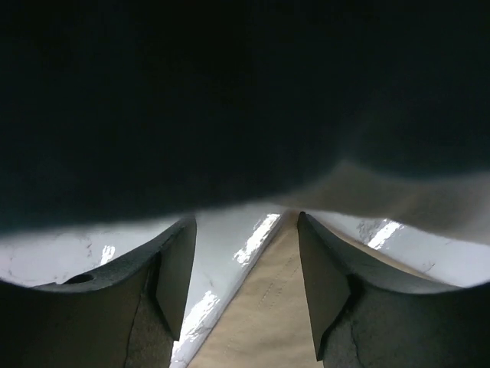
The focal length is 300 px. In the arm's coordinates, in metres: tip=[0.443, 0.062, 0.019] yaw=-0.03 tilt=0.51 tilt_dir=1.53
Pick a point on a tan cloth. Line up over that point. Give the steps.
Tan cloth: at (262, 330)
Where the gripper would land: (245, 218)
Error right in the image ≈ 0.009 m
Error up in the image ≈ -0.080 m
Image right, in the arm's axes = (cos(yaw), sin(yaw)) = (cos(-0.03), sin(-0.03)) = (1.000, -0.030)
Image up, in the arm's axes = (-sin(yaw), cos(yaw)) = (0.030, 1.000)
Move = error right * image right + error up * image up = 0.009 * (1.000, -0.030) + (-0.080) * (0.030, 1.000) = (0.007, -0.080) m
Goal = tip + move = (0.443, 0.062) + (0.007, -0.080) = (0.450, -0.018) m
Distance to move = sqrt(0.007^2 + (-0.080)^2) = 0.080 m
Lined up before moving (within 0.02 m)? 0.080 >= 0.02, so no
